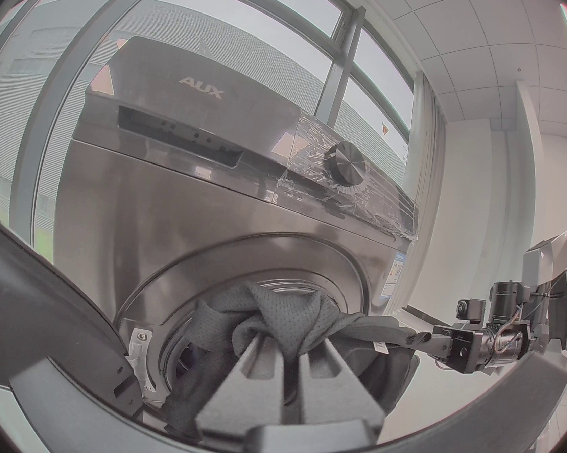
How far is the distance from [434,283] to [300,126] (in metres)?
2.560

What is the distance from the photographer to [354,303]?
0.312m

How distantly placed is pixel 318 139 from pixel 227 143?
0.111 m

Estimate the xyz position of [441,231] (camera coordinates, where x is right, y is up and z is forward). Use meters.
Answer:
(2.010, -0.081, 1.753)

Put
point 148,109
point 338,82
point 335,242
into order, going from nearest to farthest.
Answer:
point 148,109 → point 335,242 → point 338,82

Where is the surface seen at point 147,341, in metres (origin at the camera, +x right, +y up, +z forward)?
(-0.162, -0.139, 0.155)

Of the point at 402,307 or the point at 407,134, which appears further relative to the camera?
the point at 402,307

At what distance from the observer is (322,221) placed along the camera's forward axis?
0.218 meters

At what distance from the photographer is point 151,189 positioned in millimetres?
130

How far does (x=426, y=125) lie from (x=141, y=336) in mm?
2406

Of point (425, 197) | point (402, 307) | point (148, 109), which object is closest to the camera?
point (148, 109)

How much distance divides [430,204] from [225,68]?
238.3cm

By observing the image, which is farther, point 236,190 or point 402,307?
point 402,307

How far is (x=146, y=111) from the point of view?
0.344 ft

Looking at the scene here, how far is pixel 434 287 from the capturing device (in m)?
1.700

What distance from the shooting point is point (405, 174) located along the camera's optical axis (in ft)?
4.795

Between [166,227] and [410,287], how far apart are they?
8.501 ft

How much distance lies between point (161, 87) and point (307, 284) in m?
0.281

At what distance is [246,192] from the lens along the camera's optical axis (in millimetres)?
168

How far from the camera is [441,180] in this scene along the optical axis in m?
1.785

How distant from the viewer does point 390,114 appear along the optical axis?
1.367 meters

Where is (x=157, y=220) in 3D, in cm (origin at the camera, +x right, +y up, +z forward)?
(-11.4, 0.5, 13.8)

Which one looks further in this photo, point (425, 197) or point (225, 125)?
point (425, 197)
